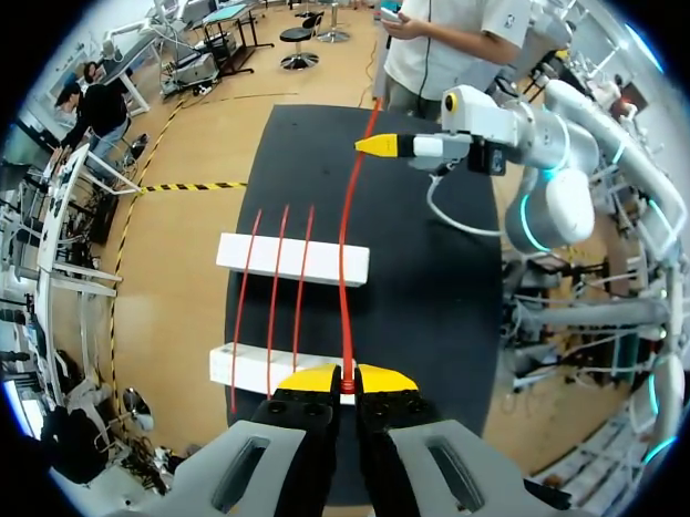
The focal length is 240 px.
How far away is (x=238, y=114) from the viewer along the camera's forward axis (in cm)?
148.1

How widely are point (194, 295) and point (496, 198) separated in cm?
220.0

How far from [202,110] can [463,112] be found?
7.358 ft

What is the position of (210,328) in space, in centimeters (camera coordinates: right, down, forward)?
(-79.2, 40.4, 117.8)

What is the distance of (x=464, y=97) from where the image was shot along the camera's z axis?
189mm

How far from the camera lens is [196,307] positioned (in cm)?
119.7

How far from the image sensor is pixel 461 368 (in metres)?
0.481

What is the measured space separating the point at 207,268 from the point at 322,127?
109.6 cm

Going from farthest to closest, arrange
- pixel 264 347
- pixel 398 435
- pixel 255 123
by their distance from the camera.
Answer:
pixel 255 123, pixel 264 347, pixel 398 435

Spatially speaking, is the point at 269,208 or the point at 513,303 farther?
the point at 513,303

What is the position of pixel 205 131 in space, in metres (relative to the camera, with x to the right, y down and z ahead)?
(-1.129, -1.034, 1.443)

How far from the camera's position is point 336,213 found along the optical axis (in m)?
0.540

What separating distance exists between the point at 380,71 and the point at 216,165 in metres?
1.318

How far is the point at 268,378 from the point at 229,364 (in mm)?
77

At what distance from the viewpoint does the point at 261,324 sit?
0.480m

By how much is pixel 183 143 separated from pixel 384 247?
1.916 m

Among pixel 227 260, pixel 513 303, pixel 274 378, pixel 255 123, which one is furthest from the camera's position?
pixel 255 123

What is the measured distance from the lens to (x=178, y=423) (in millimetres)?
1016

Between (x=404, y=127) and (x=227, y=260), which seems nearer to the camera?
(x=227, y=260)

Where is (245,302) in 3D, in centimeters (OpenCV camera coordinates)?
(-22.4, 9.8, 48.7)

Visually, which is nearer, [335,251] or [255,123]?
[335,251]

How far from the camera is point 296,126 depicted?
585mm

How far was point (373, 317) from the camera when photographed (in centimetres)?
49.7
